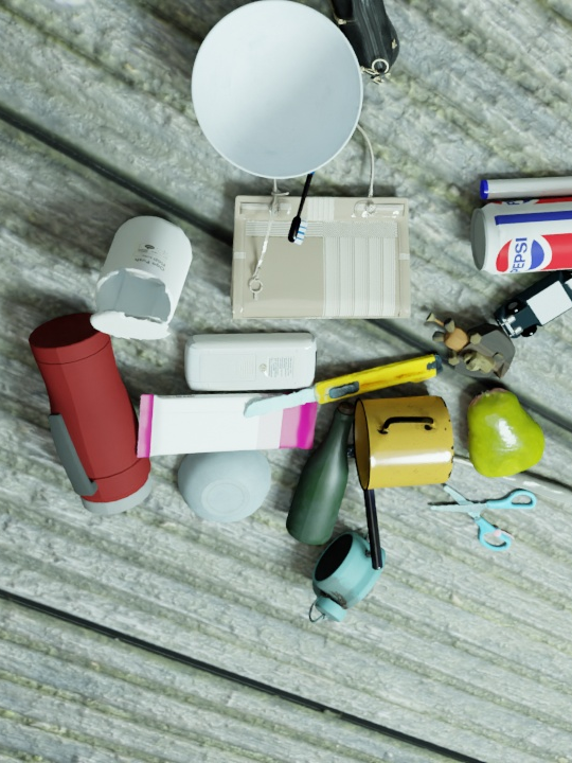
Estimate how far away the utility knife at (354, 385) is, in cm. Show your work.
Edges: (243, 411), (441, 364)
Actual span parallel to the image plane ≈ 21.8 cm
Apparent span = √((441 − 243)² + (411 − 364)²) = 204 px
Focal length ≈ 970 px
Distance from the camera = focal length × actual span ÷ apparent span = 970 × 21.8 ÷ 204 = 103.7 cm
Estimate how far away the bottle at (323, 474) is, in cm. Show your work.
Edges: (343, 403), (304, 544)
Actual span parallel to the image plane ≈ 16.3 cm
Apparent span = √((343 − 304)² + (544 − 403)²) = 146 px
Distance from the camera = focal length × actual span ÷ apparent span = 970 × 16.3 ÷ 146 = 108.3 cm
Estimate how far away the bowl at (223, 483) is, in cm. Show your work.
Edges: (176, 481), (271, 481)
Actual span parallel to the image plane ≈ 10.7 cm
Apparent span = 271 − 176 = 95 px
Distance from the camera = focal length × actual span ÷ apparent span = 970 × 10.7 ÷ 95 = 109.3 cm
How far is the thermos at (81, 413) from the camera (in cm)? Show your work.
Edges: (60, 316), (118, 513)
Actual span parallel to the image plane ≈ 20.9 cm
Apparent span = √((118 − 60)² + (513 − 316)²) = 205 px
Distance from the camera = focal length × actual span ÷ apparent span = 970 × 20.9 ÷ 205 = 98.9 cm
